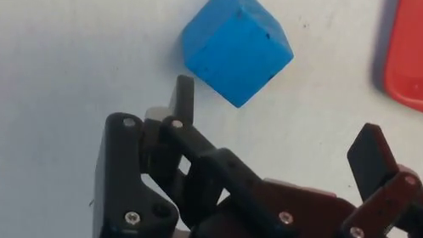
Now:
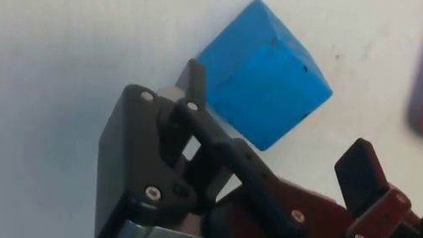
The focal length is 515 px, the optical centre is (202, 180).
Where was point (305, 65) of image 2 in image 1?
[268, 33]
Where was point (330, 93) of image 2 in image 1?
[291, 56]
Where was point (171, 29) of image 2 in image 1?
[159, 6]
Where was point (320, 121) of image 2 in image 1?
[294, 82]
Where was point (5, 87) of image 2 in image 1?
[25, 59]
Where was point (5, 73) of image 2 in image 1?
[24, 48]
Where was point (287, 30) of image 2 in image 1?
[257, 3]
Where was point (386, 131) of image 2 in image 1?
[353, 90]
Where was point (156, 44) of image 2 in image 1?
[148, 19]
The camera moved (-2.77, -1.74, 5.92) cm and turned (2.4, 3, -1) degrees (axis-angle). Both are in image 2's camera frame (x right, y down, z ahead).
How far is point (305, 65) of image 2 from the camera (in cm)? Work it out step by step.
Match in image 1: (268, 33)
Lens distortion: small
Without the rotation = (268, 33) rotated by (-2.4, -3, 1) degrees = (243, 58)
Shift in x = 243 − 305 = -62 px
Pixels from centre = 243 − 202 = 41 px
Depth = (focal length × move right − pixels from centre × move ahead) ÷ shift = (515 × (-2.77) − 41 × 5.92) ÷ (-62) = (-1426.55 − 242.72) ÷ (-62) = -1669.27 ÷ (-62) = 26.9 cm
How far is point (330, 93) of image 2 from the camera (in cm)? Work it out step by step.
Match in image 1: (291, 56)
Lens distortion: small
Without the rotation = (291, 56) rotated by (-2.4, -3, 1) degrees = (265, 81)
Shift in x = 265 − 330 = -65 px
Pixels from centre = 265 − 202 = 63 px
Depth = (focal length × move right − pixels from centre × move ahead) ÷ shift = (515 × (-2.77) − 63 × 5.92) ÷ (-65) = (-1426.55 − 372.96) ÷ (-65) = -1799.51 ÷ (-65) = 27.7 cm
